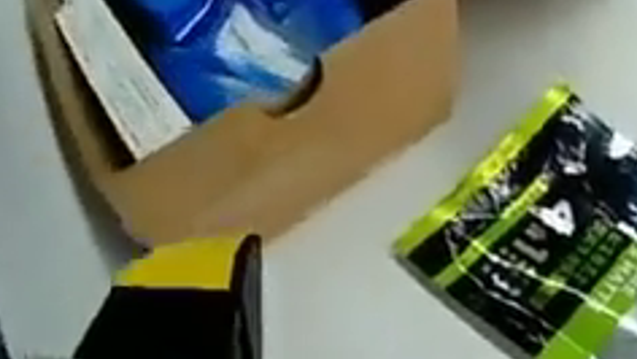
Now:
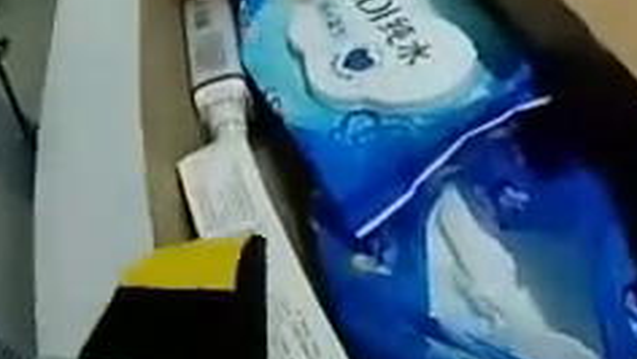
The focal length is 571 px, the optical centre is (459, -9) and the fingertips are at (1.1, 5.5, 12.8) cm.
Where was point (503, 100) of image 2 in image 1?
out of view
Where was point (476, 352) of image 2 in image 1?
[250, 77]
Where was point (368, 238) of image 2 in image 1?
[183, 40]
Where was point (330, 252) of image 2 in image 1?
[159, 52]
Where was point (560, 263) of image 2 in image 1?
[311, 26]
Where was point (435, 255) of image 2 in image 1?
[227, 38]
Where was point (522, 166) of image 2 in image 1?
out of view
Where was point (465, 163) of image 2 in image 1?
out of view
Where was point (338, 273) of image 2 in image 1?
[164, 61]
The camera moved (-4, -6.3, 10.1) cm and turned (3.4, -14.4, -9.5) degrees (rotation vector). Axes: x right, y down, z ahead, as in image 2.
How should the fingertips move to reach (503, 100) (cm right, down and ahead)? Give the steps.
Match in image 1: out of view, so can't triangulate
Depth by eye: about 21.6 cm
Right of the camera = (x - centre x) * depth / focal length = (503 - 459) * 21.6 / 571 = 1.7 cm
Down from the camera = (y - centre y) * depth / focal length = (100 - (-9)) * 21.6 / 571 = 4.1 cm
Offset = (right, down, depth) - fingertips = (1.7, 4.1, 21.6) - (1.1, 5.5, 12.8) = (0.6, -1.4, 8.8) cm
Is that point where the fingertips would close? no
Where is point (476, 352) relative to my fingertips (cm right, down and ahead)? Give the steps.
Match in image 1: (250, 77)
Lens distortion: too large to triangulate
Depth by eye: about 13.9 cm
Right of the camera: about 0.5 cm
Down from the camera: about 10.3 cm
Offset = (right, down, depth) - fingertips = (0.5, 10.3, 13.9) - (1.1, 5.5, 12.8) = (-0.6, 4.8, 1.1) cm
Is that point where the fingertips would close? no
